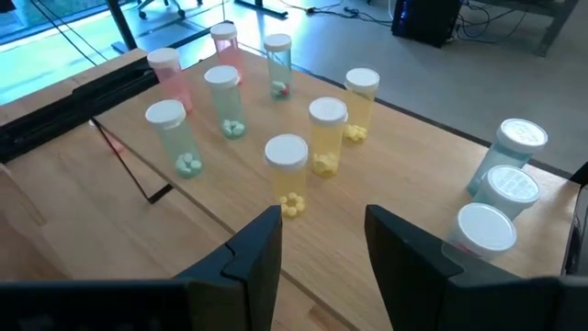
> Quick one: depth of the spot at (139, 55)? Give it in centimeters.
about 71 cm
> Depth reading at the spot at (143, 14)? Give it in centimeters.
about 306 cm
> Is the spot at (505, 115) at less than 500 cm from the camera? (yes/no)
yes
